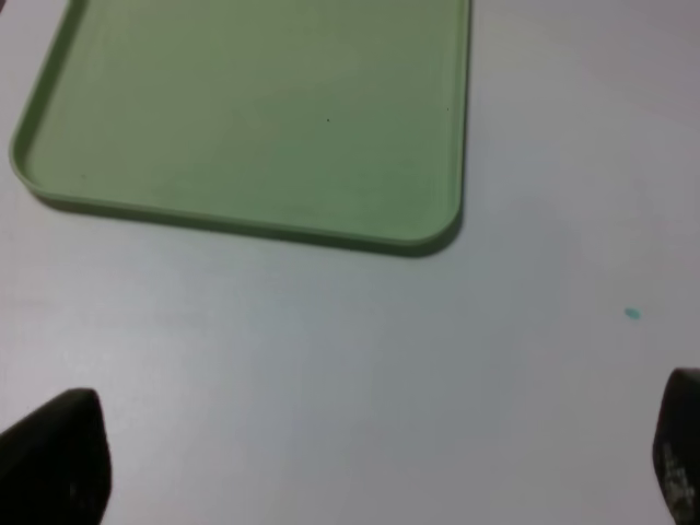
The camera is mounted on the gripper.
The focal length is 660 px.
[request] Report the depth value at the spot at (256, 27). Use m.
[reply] 0.422 meters
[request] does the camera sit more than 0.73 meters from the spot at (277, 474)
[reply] nope
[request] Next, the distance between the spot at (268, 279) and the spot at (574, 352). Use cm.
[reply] 16.3 centimeters
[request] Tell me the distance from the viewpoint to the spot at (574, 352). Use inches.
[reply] 13.5 inches
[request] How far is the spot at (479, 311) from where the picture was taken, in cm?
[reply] 34.9 centimeters
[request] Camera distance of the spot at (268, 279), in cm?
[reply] 34.8 centimeters
